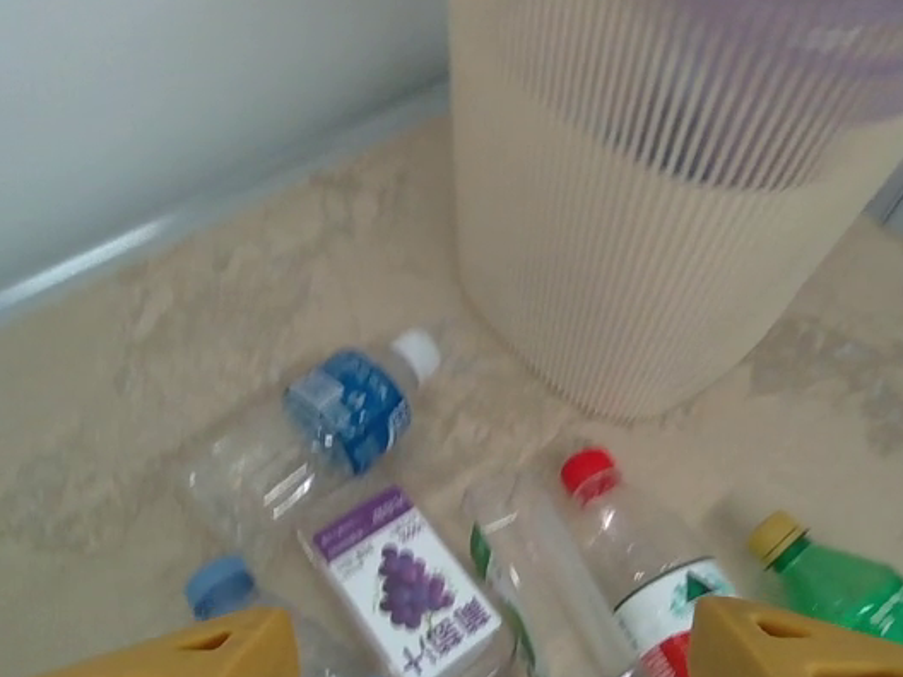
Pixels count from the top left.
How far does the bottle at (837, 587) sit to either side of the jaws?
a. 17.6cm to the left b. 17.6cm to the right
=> b
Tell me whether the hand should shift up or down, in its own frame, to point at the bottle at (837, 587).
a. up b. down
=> b
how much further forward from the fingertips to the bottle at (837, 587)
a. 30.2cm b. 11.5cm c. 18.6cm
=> c
